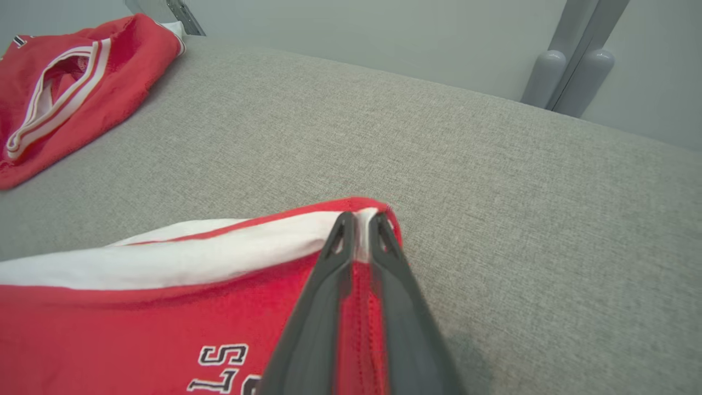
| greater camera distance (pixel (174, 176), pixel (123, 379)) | Pixel (174, 176) |
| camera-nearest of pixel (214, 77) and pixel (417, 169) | Pixel (417, 169) |
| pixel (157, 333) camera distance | 0.132 m |
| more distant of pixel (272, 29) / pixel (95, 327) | Pixel (272, 29) |
